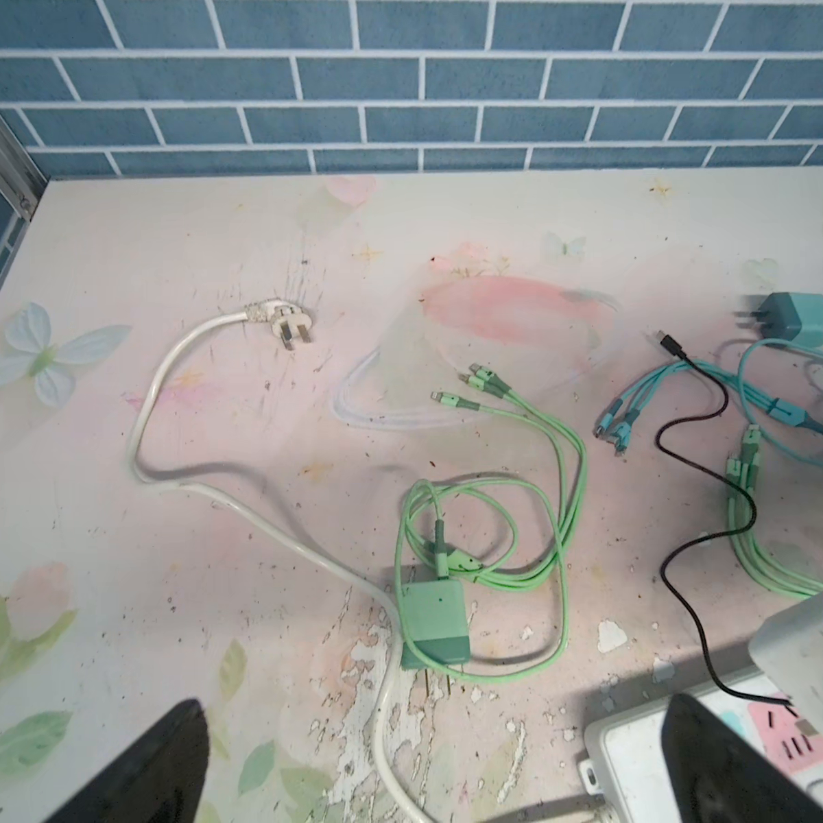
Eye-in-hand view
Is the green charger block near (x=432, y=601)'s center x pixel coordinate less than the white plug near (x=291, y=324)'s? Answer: no
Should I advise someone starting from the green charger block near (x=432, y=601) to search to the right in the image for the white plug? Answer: no
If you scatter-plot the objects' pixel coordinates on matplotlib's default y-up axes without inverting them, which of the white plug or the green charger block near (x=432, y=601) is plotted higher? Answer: the green charger block
